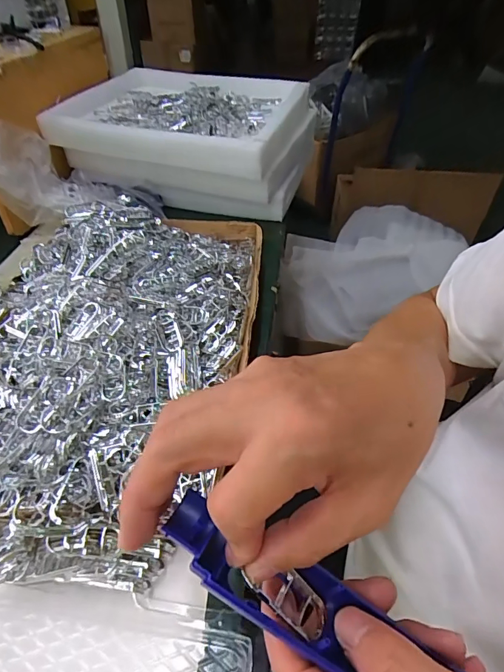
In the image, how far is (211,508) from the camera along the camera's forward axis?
0.167 metres

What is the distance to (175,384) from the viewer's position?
36.0 cm

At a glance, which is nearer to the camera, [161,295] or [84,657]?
[84,657]

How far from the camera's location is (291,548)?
18.1 cm

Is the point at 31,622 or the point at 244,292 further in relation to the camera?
the point at 244,292

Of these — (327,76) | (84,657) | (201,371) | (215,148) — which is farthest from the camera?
(327,76)

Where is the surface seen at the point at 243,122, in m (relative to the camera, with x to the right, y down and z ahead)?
(-0.013, -0.336, 0.637)

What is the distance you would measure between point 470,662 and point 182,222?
538 millimetres

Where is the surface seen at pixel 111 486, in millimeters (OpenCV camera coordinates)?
(-106, 114, 309)

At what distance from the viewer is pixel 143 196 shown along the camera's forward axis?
0.644 metres

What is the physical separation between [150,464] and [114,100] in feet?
2.360

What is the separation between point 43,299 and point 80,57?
1.643ft

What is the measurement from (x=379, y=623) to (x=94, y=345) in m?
0.301

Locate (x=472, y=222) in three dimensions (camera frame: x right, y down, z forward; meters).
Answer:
(0.797, -0.412, 1.459)

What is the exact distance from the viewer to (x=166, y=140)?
56.7 cm

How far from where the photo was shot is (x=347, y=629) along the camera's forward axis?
0.611 ft

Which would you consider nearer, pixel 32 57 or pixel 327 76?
pixel 32 57

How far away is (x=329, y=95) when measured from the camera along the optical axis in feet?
5.542

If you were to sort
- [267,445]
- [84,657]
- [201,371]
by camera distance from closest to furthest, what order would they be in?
[267,445], [84,657], [201,371]

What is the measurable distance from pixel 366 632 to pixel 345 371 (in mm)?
116

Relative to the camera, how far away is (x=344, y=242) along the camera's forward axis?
1.216 metres

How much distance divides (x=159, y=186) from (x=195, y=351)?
36.0 cm

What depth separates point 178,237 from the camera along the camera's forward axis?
0.528 meters
